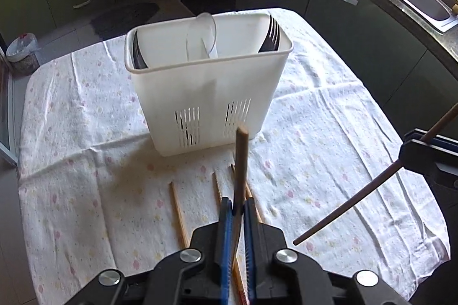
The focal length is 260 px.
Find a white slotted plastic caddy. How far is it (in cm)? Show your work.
Position in the image: (209, 91)
Endpoints: (136, 94), (285, 65)
Size in the image = sqrt((285 - 136)**2 + (94 - 65)**2) = 152 px
Actual size ~ 13.5 cm
Depth = focal length * actual size / size in the image = 260 * 13.5 / 152 = 23.1 cm
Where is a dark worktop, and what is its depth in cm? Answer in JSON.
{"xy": [407, 11], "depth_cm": 49.7}
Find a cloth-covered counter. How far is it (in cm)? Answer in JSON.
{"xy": [322, 128], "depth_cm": 37.3}
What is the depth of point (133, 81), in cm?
19.3
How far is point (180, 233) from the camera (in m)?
0.277
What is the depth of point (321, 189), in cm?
32.3
